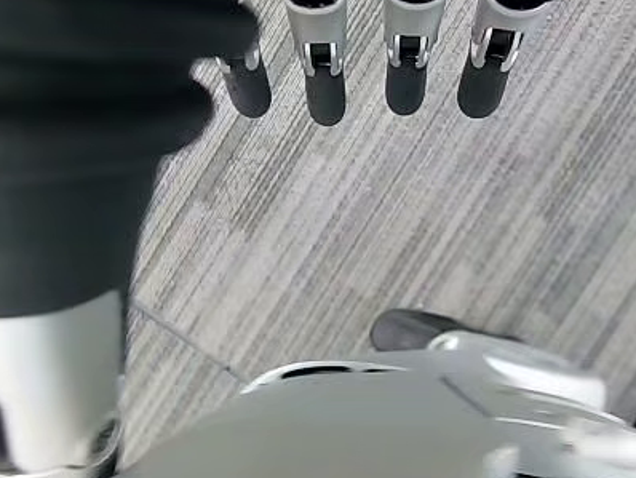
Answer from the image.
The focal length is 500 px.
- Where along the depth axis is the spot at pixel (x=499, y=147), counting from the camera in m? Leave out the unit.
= 0.586
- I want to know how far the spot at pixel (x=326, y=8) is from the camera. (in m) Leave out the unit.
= 0.141
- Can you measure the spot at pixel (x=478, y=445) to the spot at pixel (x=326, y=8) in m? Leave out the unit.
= 0.119
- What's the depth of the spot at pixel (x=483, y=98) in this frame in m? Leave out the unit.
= 0.172
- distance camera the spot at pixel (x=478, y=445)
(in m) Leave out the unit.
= 0.118
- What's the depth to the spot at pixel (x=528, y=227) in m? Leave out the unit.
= 0.583
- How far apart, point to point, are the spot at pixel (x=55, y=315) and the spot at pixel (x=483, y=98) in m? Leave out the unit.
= 0.151
